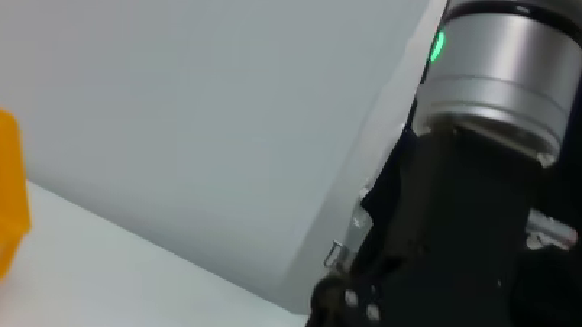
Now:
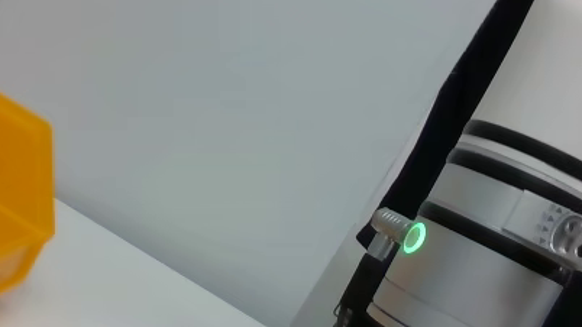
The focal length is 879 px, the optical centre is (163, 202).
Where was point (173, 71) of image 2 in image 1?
[138, 47]
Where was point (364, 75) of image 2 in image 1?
[331, 35]
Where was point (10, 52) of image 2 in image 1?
out of view
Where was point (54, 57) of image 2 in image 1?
[17, 42]
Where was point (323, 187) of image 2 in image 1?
[300, 151]
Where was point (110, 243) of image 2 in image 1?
[91, 226]
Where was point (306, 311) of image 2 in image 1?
[293, 276]
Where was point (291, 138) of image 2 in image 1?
[264, 104]
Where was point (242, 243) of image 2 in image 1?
[223, 214]
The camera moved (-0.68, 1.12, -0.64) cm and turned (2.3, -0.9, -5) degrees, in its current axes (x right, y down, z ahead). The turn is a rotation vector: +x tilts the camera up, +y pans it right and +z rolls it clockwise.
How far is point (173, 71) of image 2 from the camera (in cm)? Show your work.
In image 1: (138, 47)
Lens distortion: small
Corrected for the turn = (138, 47) rotated by (-2.3, 0.9, 5) degrees = (164, 82)
Shift in y = 82 - 71 = 11 px
Pixels from centre = 82 - 202 = -120 px
Depth = (focal length * move down - pixels from centre * move ahead) / shift = (879 * 1.12 - (-120) * (-0.64)) / 11 = (984.48 - 76.8) / 11 = 907.68 / 11 = 82.5 cm
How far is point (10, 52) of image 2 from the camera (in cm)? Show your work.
In image 1: out of view, so can't triangulate
Depth ~ 82.6 cm
